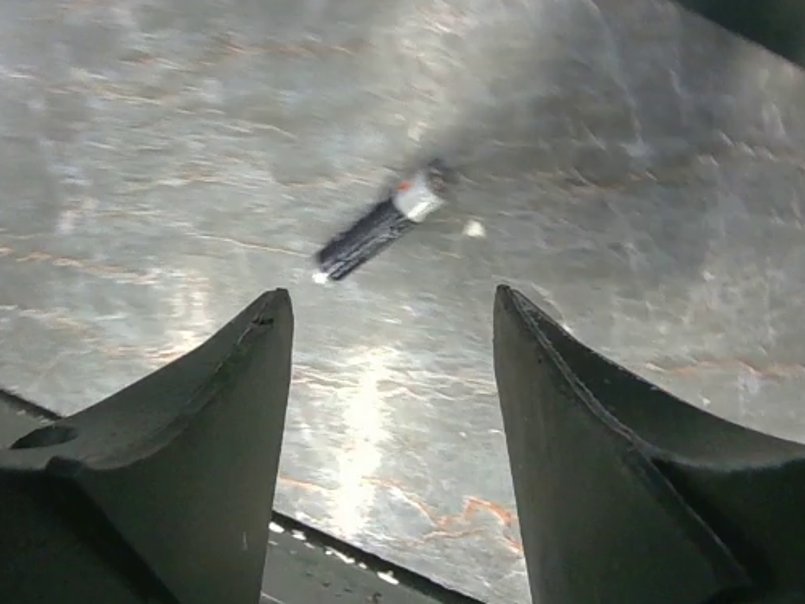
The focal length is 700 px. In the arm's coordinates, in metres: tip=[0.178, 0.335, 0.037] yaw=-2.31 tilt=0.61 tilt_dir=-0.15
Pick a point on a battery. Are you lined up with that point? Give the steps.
Battery: pixel (418, 198)
Going straight down, the gripper lands at: (429, 258)
Offset right in the picture ≈ -0.004 m
Offset up in the picture ≈ 0.016 m
Picture right, in the arm's axes = (cos(yaw), sin(yaw)) = (cos(-2.31), sin(-2.31)) = (-0.674, -0.739)
Picture up, in the arm's axes = (-sin(yaw), cos(yaw)) = (0.739, -0.674)
Move = offset right * picture right + offset up * picture up = -0.004 * (-0.674, -0.739) + 0.016 * (0.739, -0.674) = (0.015, -0.008) m
Goal = tip + move = (0.178, 0.335) + (0.015, -0.008) = (0.193, 0.327) m
Length of the move = sqrt(0.015^2 + (-0.008)^2) = 0.017 m
Lined up (within 0.02 m)? 0.017 < 0.02, so yes
